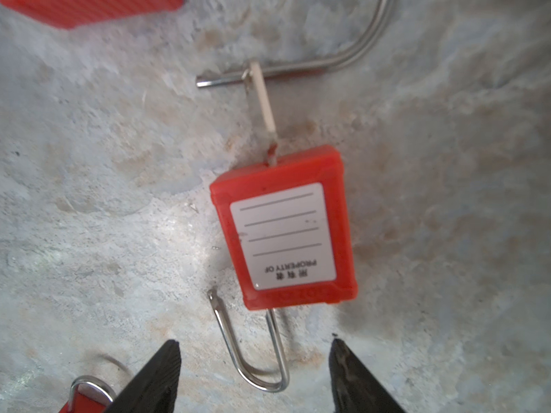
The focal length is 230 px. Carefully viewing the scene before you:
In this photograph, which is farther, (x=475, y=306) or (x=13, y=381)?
(x=13, y=381)

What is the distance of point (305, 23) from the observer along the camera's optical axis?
74mm

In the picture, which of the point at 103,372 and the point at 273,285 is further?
the point at 103,372

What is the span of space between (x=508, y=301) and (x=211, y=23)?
0.14 m

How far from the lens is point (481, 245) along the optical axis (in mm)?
91

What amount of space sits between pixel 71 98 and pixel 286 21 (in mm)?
82

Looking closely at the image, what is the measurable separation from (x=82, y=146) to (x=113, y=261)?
50mm

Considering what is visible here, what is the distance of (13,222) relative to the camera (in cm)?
10.0

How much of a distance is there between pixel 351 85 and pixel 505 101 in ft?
0.14

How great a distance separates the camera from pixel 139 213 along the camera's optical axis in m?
0.10

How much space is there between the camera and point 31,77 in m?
0.08

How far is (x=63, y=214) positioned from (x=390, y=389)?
175 mm

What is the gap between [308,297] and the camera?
0.08 metres

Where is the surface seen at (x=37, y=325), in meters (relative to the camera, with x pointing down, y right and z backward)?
(0.067, -0.145, -0.120)

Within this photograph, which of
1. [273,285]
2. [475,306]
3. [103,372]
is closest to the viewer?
[273,285]

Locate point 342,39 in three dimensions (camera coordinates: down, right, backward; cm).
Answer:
(-4.6, 1.9, -7.5)

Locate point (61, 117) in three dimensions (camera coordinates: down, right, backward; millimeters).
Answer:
(-33, -85, -85)

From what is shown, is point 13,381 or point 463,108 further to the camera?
point 13,381

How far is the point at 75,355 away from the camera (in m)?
0.12

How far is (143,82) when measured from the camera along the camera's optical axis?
8.0 centimetres

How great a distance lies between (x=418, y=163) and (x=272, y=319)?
8.2 centimetres

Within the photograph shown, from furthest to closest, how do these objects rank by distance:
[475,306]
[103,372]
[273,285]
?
[103,372] > [475,306] > [273,285]

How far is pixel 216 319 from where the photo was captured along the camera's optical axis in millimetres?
109
